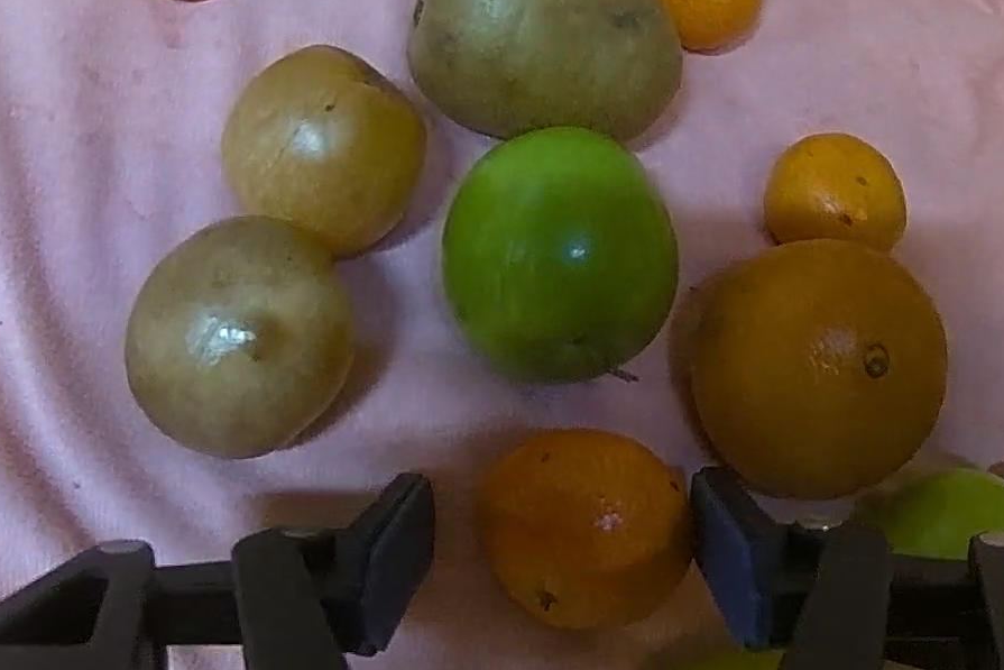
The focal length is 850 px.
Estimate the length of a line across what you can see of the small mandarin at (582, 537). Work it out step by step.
True size ≈ 3.8 cm
Opposite edges: (577, 429), (587, 631)
Size in the image = sqrt((587 - 577)^2 + (631 - 429)^2) = 202 px
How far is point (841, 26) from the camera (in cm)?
27.7
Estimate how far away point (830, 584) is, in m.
0.086
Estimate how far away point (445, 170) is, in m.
0.199
